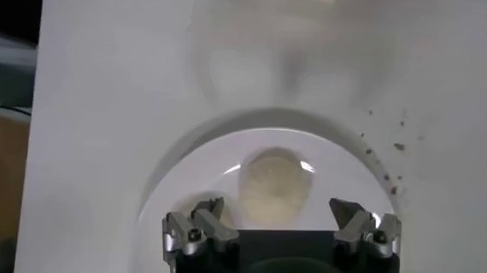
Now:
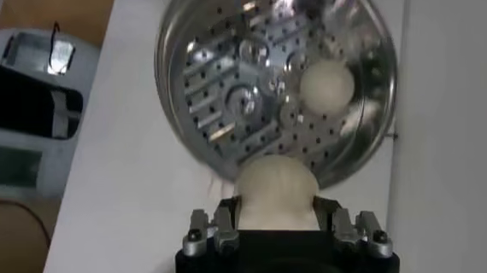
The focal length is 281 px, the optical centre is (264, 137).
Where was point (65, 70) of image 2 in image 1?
out of view
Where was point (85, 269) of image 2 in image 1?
[80, 146]
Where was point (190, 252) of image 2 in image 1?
on the gripper
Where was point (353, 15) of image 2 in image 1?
out of view
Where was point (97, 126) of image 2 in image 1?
out of view
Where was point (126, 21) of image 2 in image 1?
out of view
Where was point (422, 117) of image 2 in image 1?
out of view
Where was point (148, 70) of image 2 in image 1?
out of view
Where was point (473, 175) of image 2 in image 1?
out of view
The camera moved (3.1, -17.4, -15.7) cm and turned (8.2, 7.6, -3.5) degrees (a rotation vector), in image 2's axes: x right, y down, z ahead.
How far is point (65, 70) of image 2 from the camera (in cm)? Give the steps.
Match in image 1: out of view, so can't triangulate
Estimated depth ~ 99.2 cm
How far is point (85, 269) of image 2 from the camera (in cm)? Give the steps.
Match in image 1: (80, 146)
Lens distortion: small
Without the rotation = (80, 146) rotated by (-8.2, -7.6, 3.5) degrees = (17, 176)
Shift in y = 176 - 269 = -93 px
Pixels from centre = 176 - 137 = 39 px
Depth = (focal length * move down - pixels from centre * move ahead) / shift = (281 * (-17.4) - 39 * (-15.7)) / (-93) = (-4889.4 - (-612.3)) / (-93) = -4277.1 / (-93) = 46.0 cm
